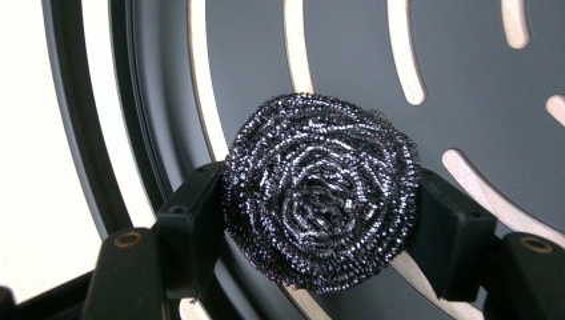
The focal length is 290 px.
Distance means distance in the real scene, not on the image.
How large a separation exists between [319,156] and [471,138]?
78 millimetres

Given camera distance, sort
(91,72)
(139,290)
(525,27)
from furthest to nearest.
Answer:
(91,72)
(525,27)
(139,290)

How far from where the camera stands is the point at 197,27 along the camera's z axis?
4.68 inches

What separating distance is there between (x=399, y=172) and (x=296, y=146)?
24 millimetres

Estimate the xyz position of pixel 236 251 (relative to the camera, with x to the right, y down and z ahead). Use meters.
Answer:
(-0.016, 0.033, 0.105)

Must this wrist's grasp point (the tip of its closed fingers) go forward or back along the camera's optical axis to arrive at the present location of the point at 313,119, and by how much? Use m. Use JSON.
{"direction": "back", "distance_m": 0.045}

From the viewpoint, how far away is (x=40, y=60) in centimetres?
13.0

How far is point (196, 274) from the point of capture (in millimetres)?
66

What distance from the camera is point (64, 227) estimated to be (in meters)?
0.13

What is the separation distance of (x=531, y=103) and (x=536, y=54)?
1.8 centimetres

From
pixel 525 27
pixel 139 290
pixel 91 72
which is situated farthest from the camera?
pixel 91 72

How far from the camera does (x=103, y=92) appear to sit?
12.6 centimetres

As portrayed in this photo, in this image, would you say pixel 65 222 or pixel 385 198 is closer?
pixel 385 198

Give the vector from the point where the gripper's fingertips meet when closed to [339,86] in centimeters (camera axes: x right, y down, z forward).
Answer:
(1.4, -3.6, 0.2)

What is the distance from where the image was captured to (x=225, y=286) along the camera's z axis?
0.373 feet

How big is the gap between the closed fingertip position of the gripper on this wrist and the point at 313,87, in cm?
3.6

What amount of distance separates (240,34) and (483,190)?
0.11m

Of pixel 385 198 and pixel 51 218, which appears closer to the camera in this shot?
pixel 385 198

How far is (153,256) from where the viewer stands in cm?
5.8

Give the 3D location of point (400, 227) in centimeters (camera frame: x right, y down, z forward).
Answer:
(2.7, 1.5, 6.5)

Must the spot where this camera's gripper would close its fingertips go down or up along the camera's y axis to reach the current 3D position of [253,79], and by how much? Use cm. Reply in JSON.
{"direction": "up", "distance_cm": 3.9}

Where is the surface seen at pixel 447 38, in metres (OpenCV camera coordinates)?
(0.063, -0.046, 0.109)

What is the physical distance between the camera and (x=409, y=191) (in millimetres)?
66

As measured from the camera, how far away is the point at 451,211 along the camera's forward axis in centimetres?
6.5

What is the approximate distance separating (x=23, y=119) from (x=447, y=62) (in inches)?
7.24

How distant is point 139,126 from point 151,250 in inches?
3.10
